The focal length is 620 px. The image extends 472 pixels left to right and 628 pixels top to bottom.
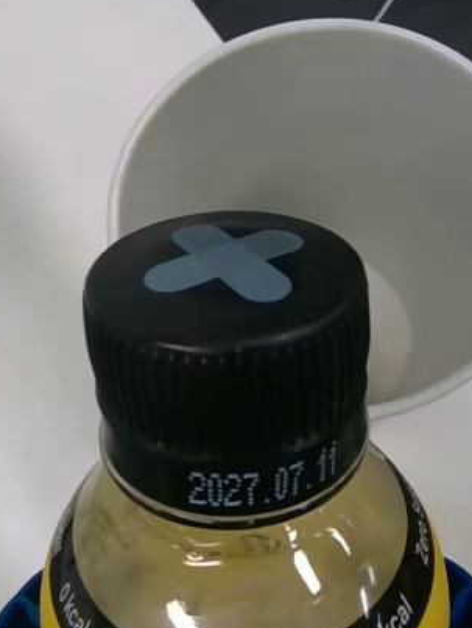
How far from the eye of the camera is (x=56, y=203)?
1.884 feet

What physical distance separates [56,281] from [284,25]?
315 mm

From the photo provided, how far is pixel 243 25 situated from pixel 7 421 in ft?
4.272

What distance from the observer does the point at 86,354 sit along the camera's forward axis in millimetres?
524

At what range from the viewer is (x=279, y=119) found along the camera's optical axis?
14.77 inches

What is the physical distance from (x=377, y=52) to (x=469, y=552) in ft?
1.141

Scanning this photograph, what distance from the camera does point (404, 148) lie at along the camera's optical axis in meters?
0.377

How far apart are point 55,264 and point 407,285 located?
305 millimetres

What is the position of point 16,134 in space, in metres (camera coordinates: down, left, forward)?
(-0.171, 0.211, 0.604)

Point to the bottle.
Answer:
(250, 477)

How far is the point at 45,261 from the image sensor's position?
0.557m

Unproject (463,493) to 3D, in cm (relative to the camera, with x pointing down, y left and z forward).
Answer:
(13.6, -17.3, 45.3)

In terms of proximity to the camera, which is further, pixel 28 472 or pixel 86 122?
pixel 86 122

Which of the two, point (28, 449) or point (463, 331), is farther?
point (28, 449)

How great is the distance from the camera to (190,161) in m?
0.361

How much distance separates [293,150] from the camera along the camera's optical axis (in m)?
0.405

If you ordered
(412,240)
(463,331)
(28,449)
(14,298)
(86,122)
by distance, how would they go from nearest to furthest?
1. (463,331)
2. (412,240)
3. (28,449)
4. (14,298)
5. (86,122)

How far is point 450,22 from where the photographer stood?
4.807 ft
